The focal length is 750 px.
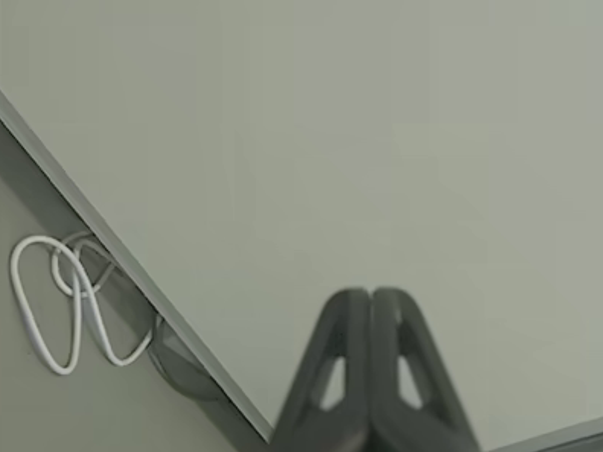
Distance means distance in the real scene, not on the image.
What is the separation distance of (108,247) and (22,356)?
0.478 feet

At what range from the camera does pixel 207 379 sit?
0.976 m

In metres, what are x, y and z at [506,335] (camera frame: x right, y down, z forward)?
(0.230, 0.123, 0.806)

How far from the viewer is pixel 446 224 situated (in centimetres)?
74.8

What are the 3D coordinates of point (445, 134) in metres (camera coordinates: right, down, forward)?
(0.139, -0.087, 0.701)

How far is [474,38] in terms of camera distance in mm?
651

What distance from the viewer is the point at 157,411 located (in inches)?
34.79

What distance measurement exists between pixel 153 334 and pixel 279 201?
276mm

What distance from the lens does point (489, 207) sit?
2.399ft

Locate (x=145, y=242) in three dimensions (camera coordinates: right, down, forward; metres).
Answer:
(-0.163, 0.019, 0.819)

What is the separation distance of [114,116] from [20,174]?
0.169 meters

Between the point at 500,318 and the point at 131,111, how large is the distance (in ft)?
1.437

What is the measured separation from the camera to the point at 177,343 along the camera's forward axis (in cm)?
94.9

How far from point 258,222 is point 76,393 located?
0.256m

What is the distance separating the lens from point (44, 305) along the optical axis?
801mm

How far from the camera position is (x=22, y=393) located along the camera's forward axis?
72.9 cm

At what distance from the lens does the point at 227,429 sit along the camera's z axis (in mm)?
985
